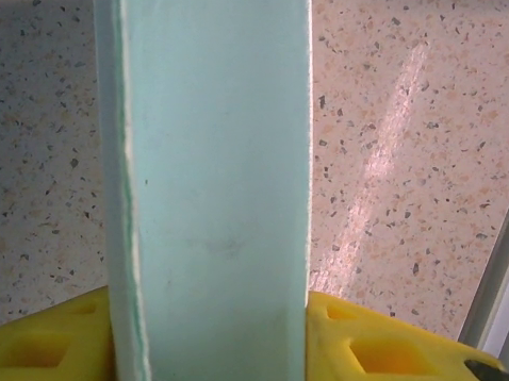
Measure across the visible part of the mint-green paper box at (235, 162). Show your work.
Actual size ≈ 3.7 cm
Opposite edges: (103, 162), (309, 162)
Size in the image = 309 - 103 = 206 px
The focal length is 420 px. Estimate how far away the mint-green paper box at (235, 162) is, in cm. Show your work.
Distance = focal length × actual size / size in the image = 420 × 3.7 / 206 = 7.5 cm
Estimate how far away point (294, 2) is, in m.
0.073
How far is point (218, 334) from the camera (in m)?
0.073
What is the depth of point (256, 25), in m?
0.072
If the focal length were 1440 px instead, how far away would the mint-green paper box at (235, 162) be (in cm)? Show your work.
Distance = focal length × actual size / size in the image = 1440 × 3.7 / 206 = 25.9 cm
